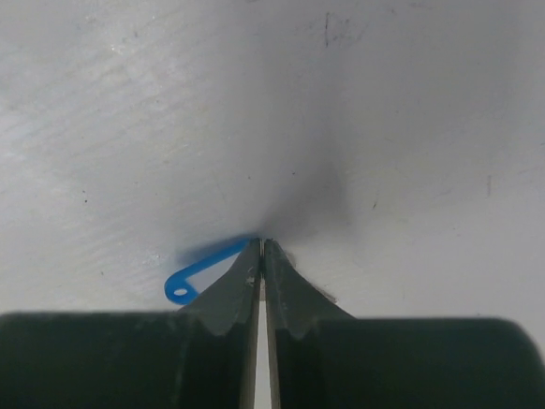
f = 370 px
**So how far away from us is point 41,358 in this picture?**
0.031 meters.

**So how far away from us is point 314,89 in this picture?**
0.116 meters.

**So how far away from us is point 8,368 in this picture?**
0.030 meters.

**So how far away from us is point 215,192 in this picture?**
0.138 meters.

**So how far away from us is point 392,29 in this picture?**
0.106 meters.

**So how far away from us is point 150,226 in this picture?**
0.147 meters.

